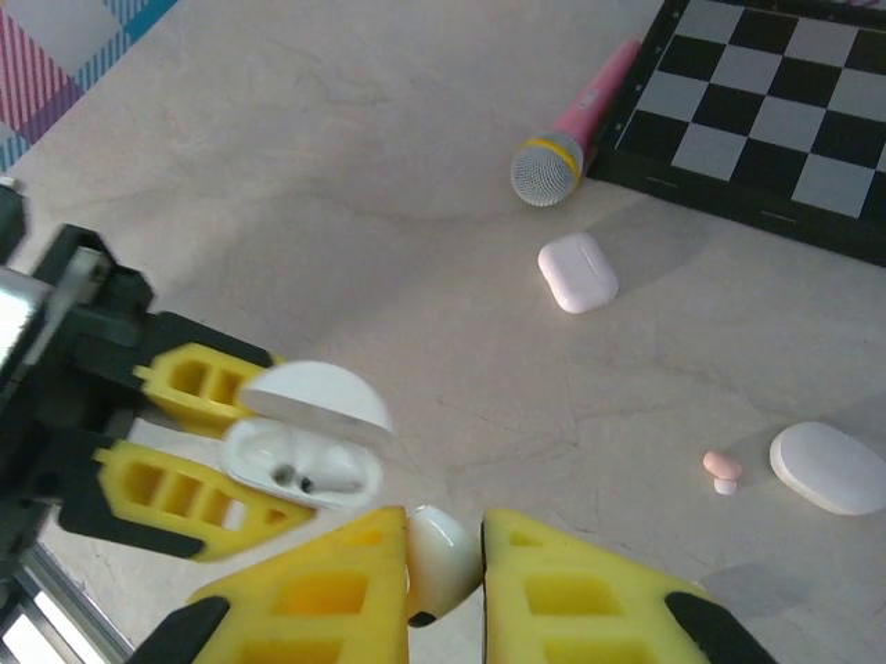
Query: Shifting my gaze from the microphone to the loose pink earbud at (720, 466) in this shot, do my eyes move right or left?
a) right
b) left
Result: a)
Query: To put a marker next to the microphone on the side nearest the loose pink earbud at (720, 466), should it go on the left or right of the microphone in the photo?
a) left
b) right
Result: b)
